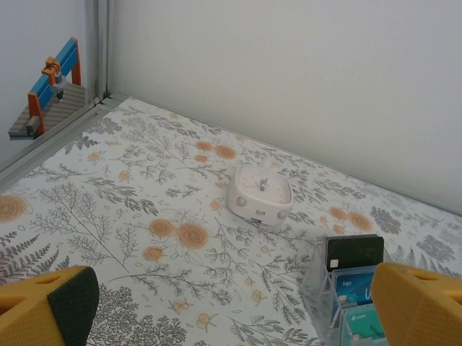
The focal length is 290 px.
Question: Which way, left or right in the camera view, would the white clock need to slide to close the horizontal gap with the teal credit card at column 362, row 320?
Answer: right

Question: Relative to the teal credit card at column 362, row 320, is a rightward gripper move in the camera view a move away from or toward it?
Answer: toward

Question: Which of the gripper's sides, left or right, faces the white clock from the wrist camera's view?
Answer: right

